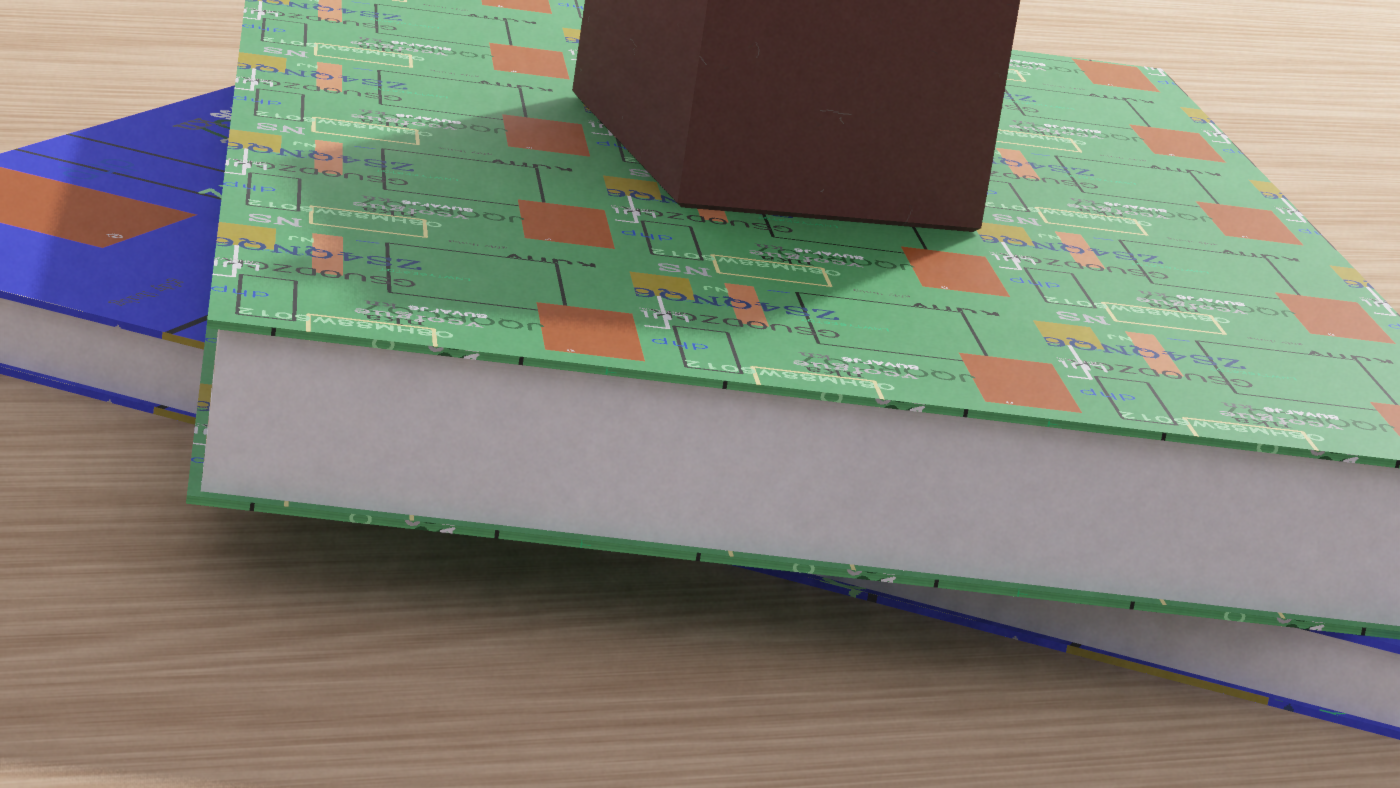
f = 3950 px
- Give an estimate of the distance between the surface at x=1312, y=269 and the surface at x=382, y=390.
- It's about 158 millimetres.
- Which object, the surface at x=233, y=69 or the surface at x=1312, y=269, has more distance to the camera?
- I'd go with the surface at x=233, y=69.
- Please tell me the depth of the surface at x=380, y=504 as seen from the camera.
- That's 451 millimetres.
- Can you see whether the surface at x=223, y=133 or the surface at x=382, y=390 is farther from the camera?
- The surface at x=223, y=133 is deeper.
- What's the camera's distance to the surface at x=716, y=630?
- About 466 millimetres from the camera.
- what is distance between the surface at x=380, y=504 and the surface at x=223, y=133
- Straight line: 187 millimetres.
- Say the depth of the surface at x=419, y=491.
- The depth is 451 millimetres.
